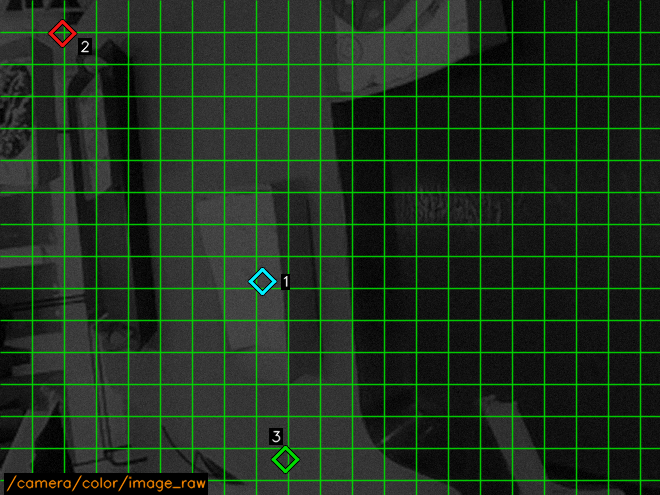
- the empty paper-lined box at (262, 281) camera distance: 0.570 m
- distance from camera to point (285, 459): 0.614 m
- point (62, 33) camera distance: 4.130 m
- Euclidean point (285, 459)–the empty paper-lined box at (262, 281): 0.161 m
